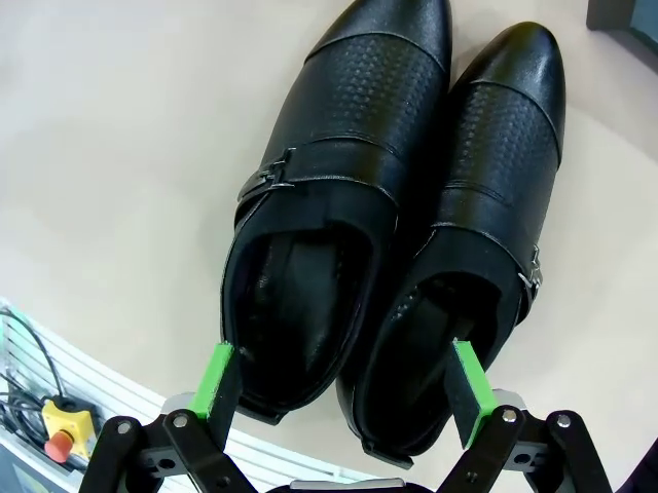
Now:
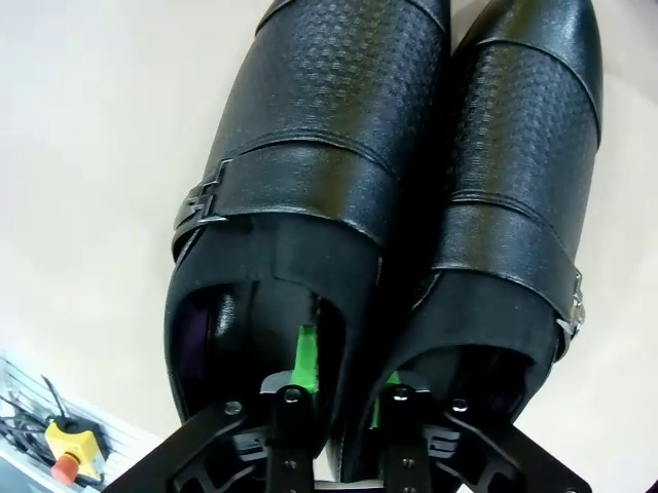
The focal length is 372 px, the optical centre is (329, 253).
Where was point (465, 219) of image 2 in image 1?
[454, 197]
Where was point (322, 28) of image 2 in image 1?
[360, 64]
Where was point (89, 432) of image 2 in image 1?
[87, 412]
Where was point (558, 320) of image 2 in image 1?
[519, 274]
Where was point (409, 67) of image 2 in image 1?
[419, 97]
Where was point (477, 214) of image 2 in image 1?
[463, 194]
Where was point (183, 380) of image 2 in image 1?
[237, 308]
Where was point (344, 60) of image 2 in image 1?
[376, 88]
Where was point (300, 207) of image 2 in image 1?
[348, 177]
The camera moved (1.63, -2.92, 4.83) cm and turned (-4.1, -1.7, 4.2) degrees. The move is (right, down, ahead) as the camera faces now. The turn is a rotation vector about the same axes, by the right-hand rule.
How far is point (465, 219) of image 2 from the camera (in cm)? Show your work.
In image 1: (454, 197)
Lens distortion: small
Corrected for the turn = (454, 197) rotated by (4.1, 1.7, -4.2) degrees = (463, 159)
Shift in y = 159 − 219 = -60 px
Pixels from centre = 159 − 253 = -94 px
Depth = (focal length × move down − pixels from centre × move ahead) ÷ shift = (372 × (-2.92) − (-94) × 4.83) ÷ (-60) = (-1086.24 − (-454.02)) ÷ (-60) = -632.22 ÷ (-60) = 10.5 cm
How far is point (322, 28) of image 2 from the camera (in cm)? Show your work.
In image 1: (360, 64)
Lens distortion: too large to triangulate
Depth ≈ 11.5 cm
